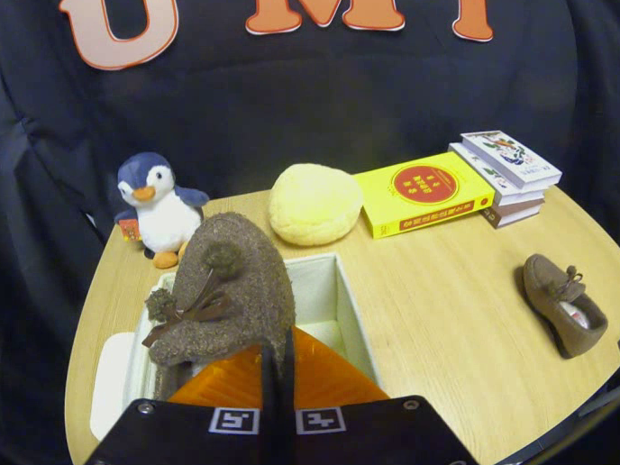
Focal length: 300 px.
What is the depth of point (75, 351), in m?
0.361
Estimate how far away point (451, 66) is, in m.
0.578
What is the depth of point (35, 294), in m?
0.587
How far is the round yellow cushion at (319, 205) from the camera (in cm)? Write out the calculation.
True size ≈ 15.4 cm
Edge pixels: (269, 205), (361, 205)
Size in pixels = 361 - 269 = 92 px
Depth = focal length * true size / size in pixels = 300 * 15.4 / 92 = 50.2 cm
